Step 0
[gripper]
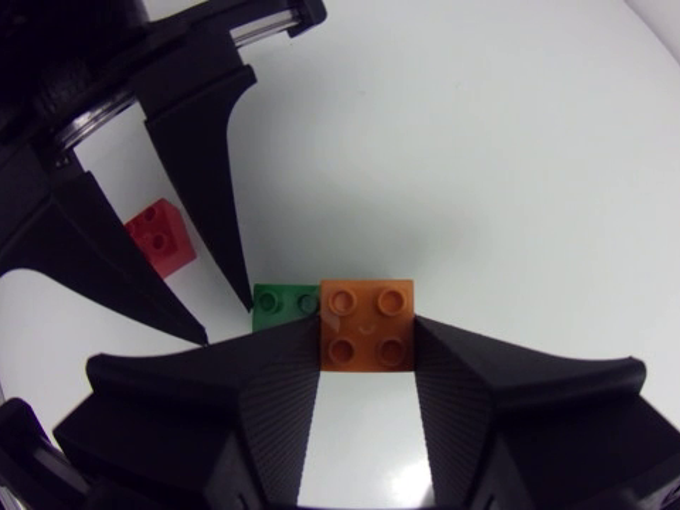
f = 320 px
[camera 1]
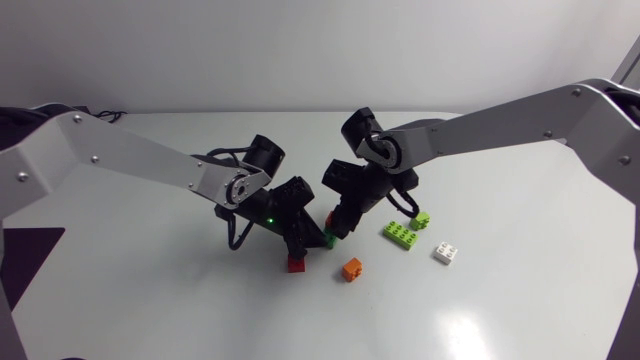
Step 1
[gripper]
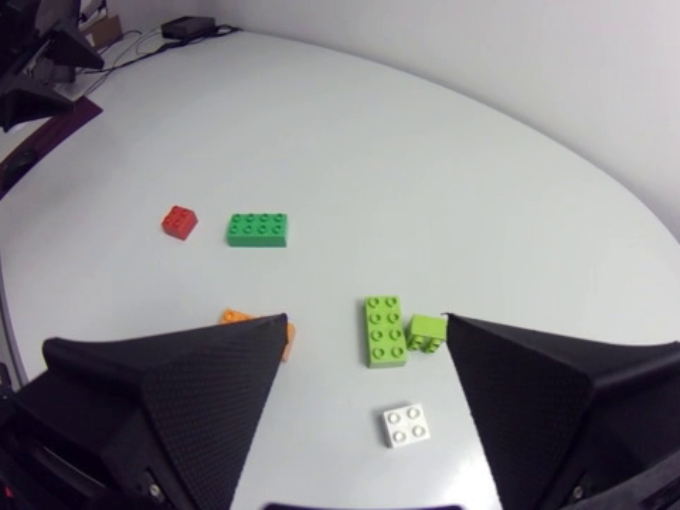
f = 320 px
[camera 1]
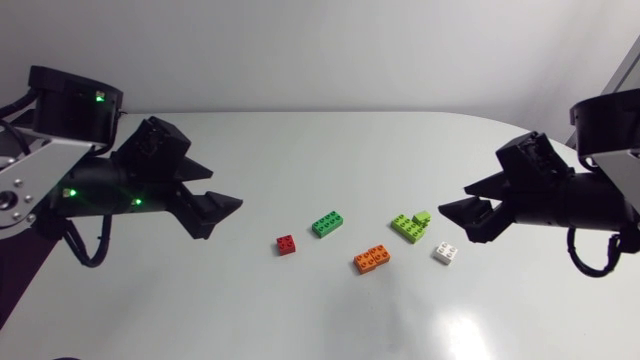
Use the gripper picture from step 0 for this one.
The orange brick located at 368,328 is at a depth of 11cm.
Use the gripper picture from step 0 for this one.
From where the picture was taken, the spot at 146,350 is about 15cm away.
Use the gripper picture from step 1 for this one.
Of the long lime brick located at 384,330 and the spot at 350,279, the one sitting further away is the spot at 350,279.
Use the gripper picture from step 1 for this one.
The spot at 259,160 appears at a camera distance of 43cm.
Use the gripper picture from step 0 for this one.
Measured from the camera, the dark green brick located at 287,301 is 13cm away.
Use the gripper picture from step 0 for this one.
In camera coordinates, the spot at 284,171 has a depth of 16cm.
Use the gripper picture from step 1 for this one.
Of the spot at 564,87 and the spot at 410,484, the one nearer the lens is the spot at 410,484.
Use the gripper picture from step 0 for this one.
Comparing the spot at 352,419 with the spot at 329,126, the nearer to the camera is the spot at 352,419.
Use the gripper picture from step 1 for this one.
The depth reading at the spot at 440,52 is 56cm.
